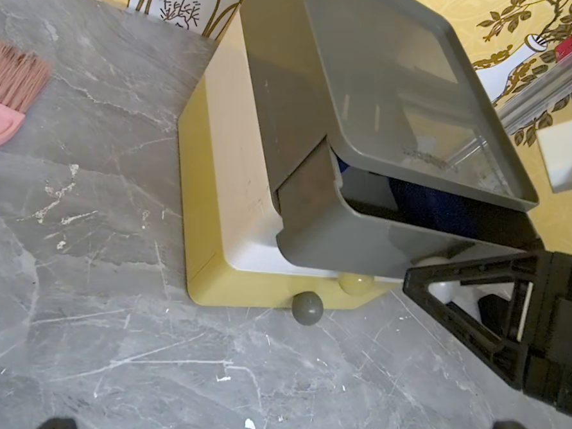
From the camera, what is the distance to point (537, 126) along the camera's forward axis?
2.819 feet

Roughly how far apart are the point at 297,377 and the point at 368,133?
0.240m

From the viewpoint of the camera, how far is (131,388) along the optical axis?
31.8cm

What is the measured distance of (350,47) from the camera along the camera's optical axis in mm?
291

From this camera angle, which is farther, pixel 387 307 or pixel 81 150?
pixel 387 307

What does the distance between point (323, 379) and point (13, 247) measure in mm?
286

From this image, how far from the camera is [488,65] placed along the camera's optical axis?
0.768 m

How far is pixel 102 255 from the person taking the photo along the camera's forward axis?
1.148ft

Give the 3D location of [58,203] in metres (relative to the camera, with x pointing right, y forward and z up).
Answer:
(-0.188, 0.349, 0.009)

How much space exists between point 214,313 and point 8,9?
34.1 centimetres

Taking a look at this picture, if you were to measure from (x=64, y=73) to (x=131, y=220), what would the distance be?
0.158 m

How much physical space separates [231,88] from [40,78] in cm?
18.4

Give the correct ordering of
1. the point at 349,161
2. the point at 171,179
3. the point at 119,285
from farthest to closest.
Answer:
the point at 171,179 > the point at 119,285 > the point at 349,161

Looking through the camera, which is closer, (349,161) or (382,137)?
(349,161)

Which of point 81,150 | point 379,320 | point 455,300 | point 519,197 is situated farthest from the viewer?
point 379,320

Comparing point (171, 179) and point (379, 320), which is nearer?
point (171, 179)

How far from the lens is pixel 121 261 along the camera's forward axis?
0.357 meters

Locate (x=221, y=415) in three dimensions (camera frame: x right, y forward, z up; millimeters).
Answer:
(-52, 346, -149)

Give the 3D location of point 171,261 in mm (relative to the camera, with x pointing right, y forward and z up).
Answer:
(-103, 382, -39)

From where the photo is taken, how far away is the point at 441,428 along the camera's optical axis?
0.468m

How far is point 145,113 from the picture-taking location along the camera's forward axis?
1.451 ft

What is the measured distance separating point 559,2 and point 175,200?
67.0cm

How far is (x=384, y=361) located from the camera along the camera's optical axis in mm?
469
